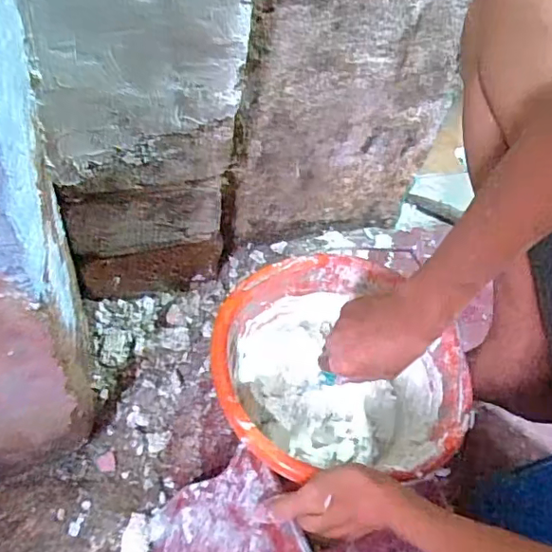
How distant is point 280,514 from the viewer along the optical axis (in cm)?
43.6

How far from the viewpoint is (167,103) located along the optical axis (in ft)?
1.566

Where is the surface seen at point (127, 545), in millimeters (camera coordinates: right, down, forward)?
(-146, 265, 538)

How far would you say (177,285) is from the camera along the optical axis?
0.704 meters

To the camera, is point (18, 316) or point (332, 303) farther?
point (332, 303)

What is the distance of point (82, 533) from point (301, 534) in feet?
0.806

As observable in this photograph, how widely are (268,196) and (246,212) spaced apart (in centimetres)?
3.8

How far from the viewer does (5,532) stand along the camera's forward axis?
21.04 inches

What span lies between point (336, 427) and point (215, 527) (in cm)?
15.0

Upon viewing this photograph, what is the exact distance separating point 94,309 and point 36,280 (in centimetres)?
34.0

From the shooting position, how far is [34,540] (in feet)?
1.744

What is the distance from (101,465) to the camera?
58.2cm

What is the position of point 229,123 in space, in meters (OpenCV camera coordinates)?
(-0.045, -0.145, 0.523)

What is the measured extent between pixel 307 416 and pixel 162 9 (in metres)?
0.391

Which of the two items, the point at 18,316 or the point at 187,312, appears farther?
the point at 187,312

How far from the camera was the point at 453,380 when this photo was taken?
1.747ft

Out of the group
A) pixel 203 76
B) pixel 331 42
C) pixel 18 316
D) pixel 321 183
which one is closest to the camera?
pixel 18 316

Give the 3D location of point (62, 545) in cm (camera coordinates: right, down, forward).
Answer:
(-20.8, 26.2, 53.1)

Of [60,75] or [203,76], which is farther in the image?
[203,76]

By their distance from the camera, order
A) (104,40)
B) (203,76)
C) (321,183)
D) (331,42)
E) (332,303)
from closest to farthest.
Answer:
(104,40) → (203,76) → (331,42) → (332,303) → (321,183)

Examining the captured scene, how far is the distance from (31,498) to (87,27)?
0.445 metres

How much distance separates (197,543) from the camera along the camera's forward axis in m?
0.487

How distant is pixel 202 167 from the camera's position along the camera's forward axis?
558 mm
